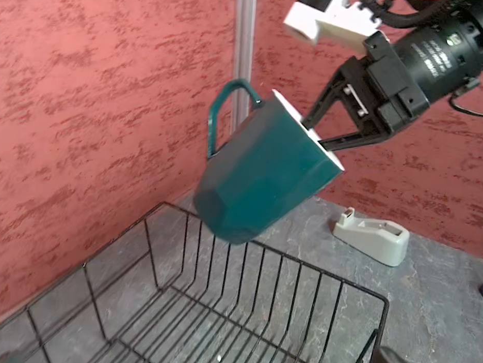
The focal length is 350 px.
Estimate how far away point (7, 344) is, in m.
0.47
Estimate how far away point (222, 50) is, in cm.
80.5
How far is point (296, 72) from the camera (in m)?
0.80
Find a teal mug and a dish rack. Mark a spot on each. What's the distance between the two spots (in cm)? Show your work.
Teal mug: pixel (273, 166), depth ≈ 25.8 cm
Dish rack: pixel (197, 360), depth ≈ 44.9 cm
Gap in the image plane ≈ 23.9 cm
Depth gap = 44.9 − 25.8 = 19.1 cm
Total distance = √(gap in the image plane² + depth gap²) = √(23.9² + 19.1²) = 30.6 cm
